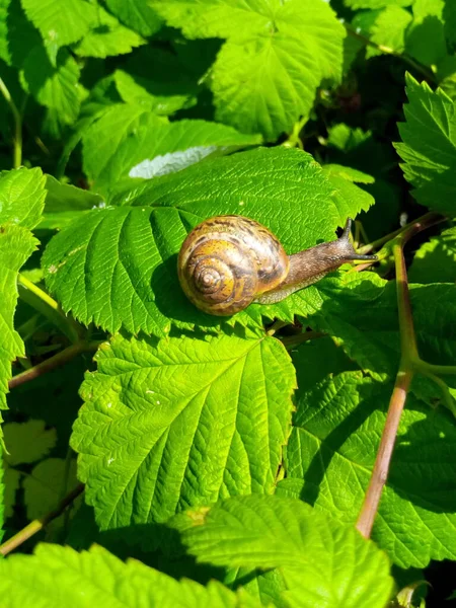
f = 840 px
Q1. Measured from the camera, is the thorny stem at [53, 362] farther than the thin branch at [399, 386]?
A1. yes

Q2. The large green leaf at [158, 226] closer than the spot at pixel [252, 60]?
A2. yes

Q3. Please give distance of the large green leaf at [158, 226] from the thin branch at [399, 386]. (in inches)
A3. 2.7 inches

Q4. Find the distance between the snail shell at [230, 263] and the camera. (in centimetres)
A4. 19.5 centimetres

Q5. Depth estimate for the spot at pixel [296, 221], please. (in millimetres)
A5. 189 millimetres

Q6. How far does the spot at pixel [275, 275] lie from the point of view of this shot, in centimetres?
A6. 19.7 centimetres

